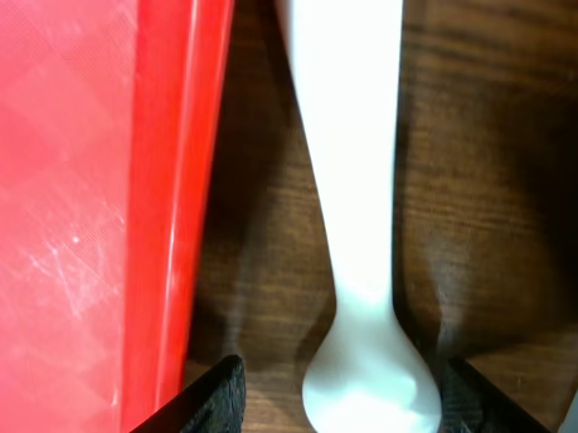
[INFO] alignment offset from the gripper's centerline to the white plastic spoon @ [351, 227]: right by 2 millimetres / up by 37 millimetres
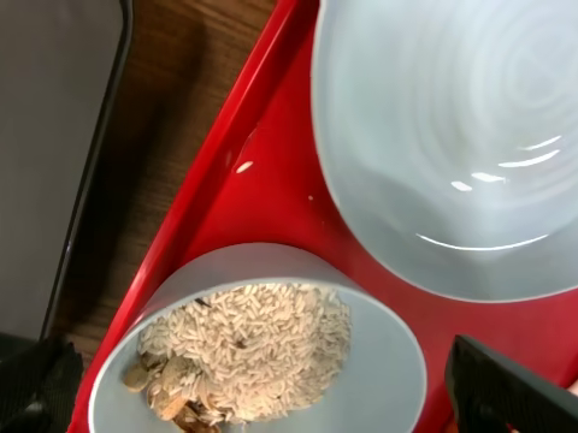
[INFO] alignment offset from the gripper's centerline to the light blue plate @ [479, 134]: right by 87 millimetres / up by 34 millimetres
